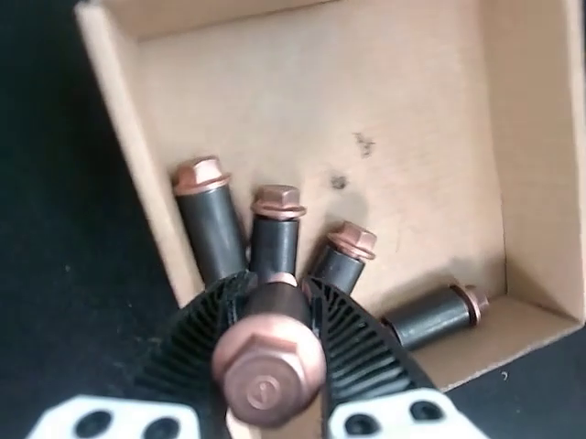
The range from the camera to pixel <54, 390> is 165 mm.
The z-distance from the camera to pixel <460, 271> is 212 mm.
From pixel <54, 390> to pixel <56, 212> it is 71 mm.
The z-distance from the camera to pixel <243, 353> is 82 mm.
